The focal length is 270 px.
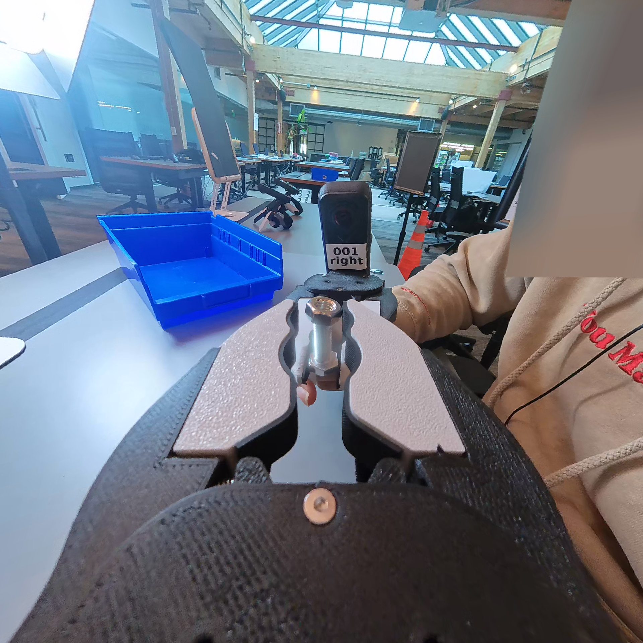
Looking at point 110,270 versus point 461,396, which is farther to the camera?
point 110,270

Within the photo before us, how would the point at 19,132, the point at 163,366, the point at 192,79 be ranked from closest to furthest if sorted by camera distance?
the point at 163,366
the point at 192,79
the point at 19,132

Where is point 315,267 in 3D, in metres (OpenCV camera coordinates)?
(-0.015, -0.134, 0.671)

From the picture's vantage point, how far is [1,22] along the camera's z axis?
0.408 meters

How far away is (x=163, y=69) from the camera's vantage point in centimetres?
409.0

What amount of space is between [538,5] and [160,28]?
5.366 m

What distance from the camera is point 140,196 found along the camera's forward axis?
12.503 feet

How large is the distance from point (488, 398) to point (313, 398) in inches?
9.06

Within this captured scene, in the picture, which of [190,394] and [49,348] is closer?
[190,394]

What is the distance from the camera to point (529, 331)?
0.896ft

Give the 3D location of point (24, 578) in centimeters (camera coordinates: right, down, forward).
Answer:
(-18.0, 15.6, 16.3)

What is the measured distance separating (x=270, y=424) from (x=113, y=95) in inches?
268.15

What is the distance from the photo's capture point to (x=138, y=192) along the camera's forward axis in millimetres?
3134

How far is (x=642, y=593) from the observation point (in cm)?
16.9

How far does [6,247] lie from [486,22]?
771.8 cm

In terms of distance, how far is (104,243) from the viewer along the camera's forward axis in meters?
0.671

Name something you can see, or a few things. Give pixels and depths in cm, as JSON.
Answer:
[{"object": "bolt", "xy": [322, 339], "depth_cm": 14.3}, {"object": "nut", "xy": [324, 309], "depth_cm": 13.6}]

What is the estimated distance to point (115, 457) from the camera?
0.061m
